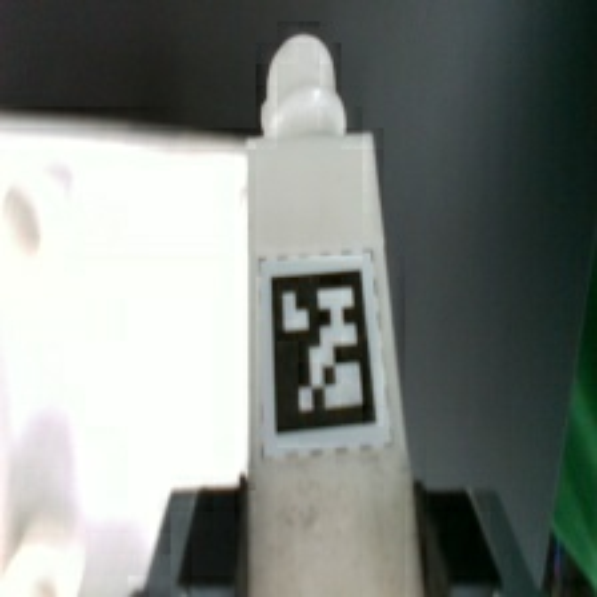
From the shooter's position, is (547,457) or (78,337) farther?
(547,457)

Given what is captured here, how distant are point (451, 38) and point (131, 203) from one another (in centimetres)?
17.7

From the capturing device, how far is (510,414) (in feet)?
0.895

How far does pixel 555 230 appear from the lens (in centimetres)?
25.7

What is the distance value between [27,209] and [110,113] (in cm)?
4.9

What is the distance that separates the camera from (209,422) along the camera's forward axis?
0.799 feet

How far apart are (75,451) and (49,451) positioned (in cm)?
1.3

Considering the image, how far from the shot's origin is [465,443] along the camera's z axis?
0.891 ft

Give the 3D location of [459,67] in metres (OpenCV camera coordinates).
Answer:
(0.087, -0.070, 0.233)

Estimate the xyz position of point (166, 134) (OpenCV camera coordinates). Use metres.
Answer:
(-0.069, -0.046, 0.215)

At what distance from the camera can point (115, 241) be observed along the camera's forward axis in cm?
21.9

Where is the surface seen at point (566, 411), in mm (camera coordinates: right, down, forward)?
(174, 44, 279)

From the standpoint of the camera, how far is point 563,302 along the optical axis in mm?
265

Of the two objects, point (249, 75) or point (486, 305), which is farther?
point (486, 305)

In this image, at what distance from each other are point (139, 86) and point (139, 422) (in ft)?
0.337

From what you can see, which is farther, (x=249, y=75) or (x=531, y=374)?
(x=531, y=374)

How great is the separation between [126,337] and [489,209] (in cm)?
21.0

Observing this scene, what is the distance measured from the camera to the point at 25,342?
219mm

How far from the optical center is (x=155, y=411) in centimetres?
23.7

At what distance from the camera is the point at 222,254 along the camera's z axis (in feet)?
0.753

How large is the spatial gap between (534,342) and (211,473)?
0.205 metres
